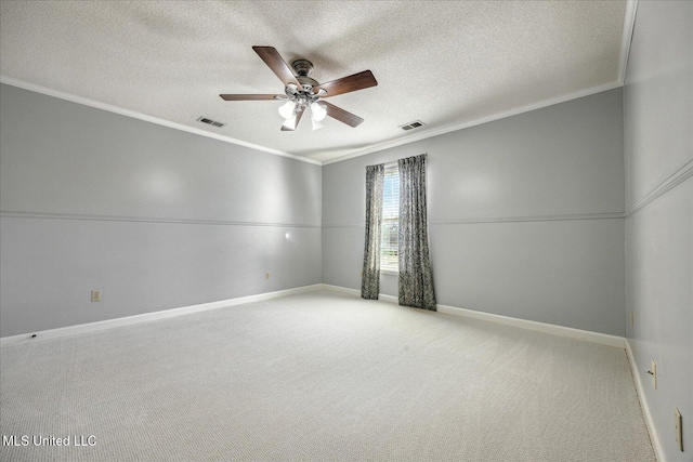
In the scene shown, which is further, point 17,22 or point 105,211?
point 105,211

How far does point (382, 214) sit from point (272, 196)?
1984 millimetres

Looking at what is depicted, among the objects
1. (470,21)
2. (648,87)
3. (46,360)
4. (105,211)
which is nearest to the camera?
(648,87)

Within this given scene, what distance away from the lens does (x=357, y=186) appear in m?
5.31

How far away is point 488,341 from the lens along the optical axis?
9.75 feet

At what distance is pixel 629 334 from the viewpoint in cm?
256

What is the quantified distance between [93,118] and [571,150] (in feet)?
17.7

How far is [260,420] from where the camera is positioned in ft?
5.61

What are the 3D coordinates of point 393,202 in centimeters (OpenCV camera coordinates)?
(79, -47, 486)

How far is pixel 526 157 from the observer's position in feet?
11.3

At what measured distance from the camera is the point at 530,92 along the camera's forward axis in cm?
310

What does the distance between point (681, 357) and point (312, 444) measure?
1626 millimetres

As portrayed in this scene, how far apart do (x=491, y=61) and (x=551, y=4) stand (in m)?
0.62

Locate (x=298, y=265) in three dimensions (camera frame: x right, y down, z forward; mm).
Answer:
(-920, 661, 5508)

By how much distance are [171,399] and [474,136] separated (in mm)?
4222

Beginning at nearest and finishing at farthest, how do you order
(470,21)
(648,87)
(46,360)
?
(648,87) → (470,21) → (46,360)

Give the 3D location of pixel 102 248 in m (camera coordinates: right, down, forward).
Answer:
(-2.88, 0.20, 3.40)

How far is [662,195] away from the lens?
1.34 m

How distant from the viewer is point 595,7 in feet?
6.34

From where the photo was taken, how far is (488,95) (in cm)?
316

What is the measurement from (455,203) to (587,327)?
1983mm

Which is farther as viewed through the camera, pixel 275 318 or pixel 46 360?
pixel 275 318

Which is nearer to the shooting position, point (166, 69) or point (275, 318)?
point (166, 69)
